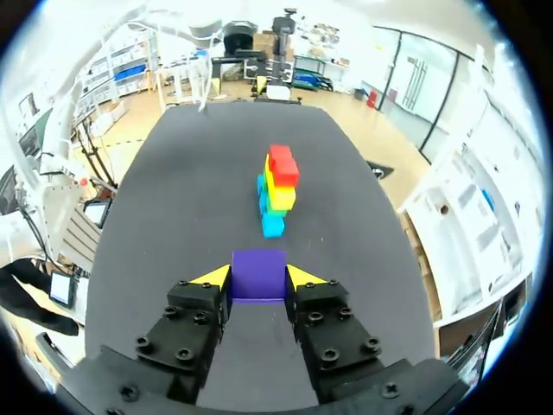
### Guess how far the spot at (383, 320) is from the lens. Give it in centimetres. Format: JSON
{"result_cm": 21}

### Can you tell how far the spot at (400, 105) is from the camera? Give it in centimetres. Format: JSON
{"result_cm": 270}

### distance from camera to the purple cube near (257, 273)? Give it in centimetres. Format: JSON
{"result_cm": 10}

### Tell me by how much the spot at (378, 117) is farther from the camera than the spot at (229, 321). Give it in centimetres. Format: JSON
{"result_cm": 267}

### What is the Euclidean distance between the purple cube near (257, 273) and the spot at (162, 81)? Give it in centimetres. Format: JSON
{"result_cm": 427}

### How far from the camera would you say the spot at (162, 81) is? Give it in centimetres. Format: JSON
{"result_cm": 276}

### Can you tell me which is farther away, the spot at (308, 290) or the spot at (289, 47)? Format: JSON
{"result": "spot at (289, 47)"}

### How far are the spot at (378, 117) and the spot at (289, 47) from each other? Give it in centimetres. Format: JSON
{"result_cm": 220}

